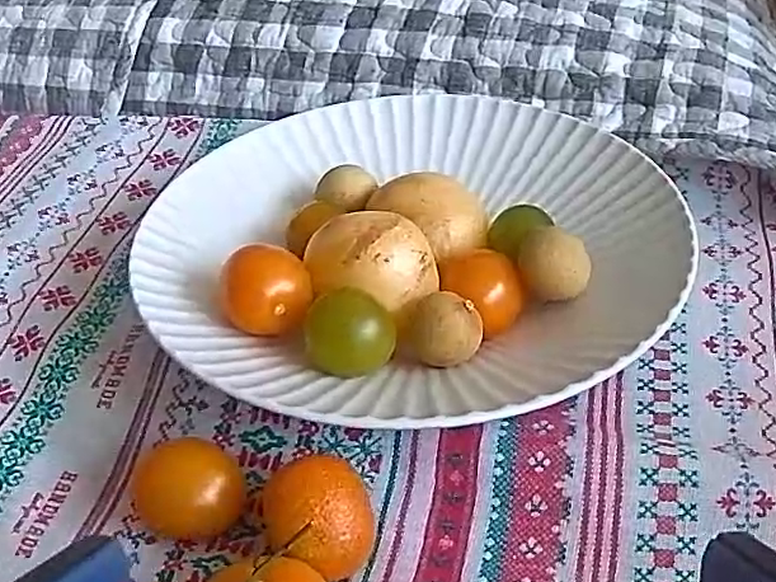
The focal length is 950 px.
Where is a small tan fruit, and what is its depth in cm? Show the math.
Location: (551, 262)
Edges: (541, 229), (568, 300)
Apparent size = √((568 - 541)² + (300 - 229)²) = 76 px
Actual size ≈ 2.7 cm
Distance = focal length × actual size / apparent size = 950 × 2.7 / 76 = 33.8 cm
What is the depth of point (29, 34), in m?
0.508
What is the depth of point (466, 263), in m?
0.344
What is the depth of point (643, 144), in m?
0.420
